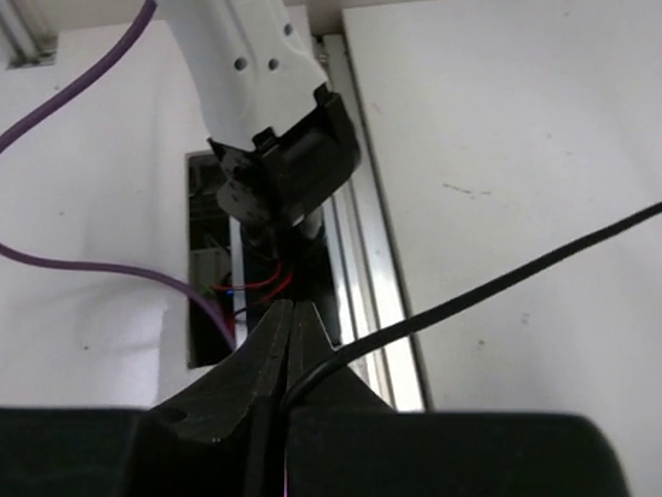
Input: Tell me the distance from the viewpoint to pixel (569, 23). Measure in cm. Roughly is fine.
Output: approx. 59 cm
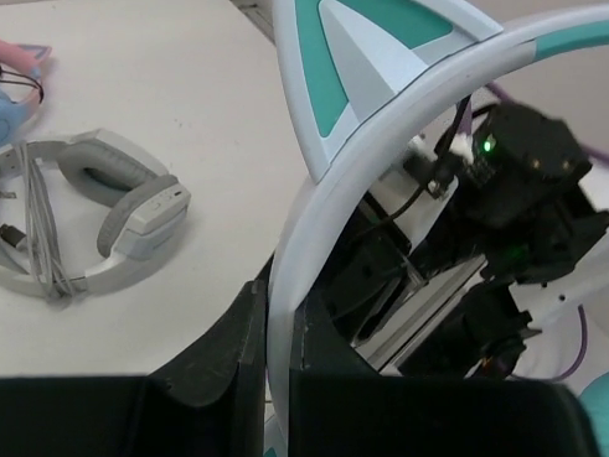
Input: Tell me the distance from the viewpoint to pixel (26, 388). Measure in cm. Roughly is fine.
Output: approx. 3 cm
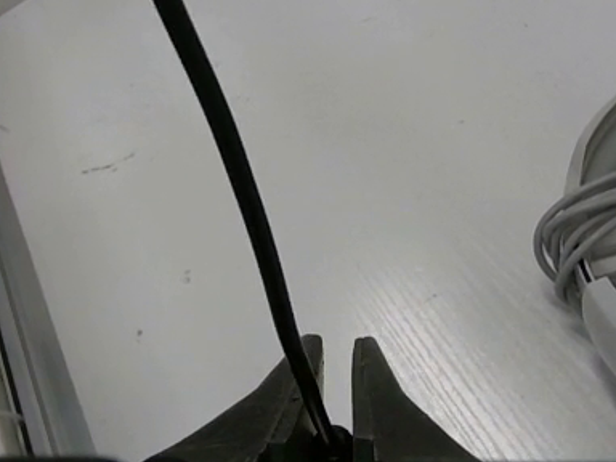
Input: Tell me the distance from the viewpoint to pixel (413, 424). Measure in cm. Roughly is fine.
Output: approx. 9 cm
